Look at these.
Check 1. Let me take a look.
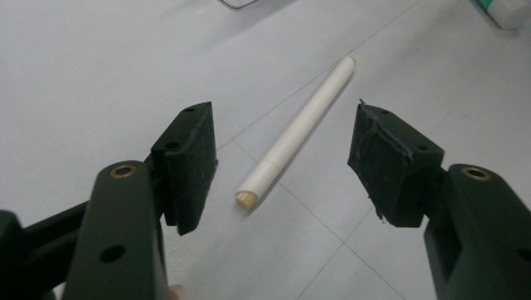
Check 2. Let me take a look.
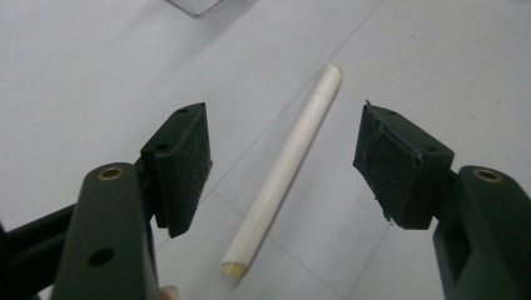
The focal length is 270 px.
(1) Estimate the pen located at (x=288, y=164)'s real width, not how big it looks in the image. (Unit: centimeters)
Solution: 1.4 centimetres
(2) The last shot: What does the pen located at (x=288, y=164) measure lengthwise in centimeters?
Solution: 14.5 centimetres
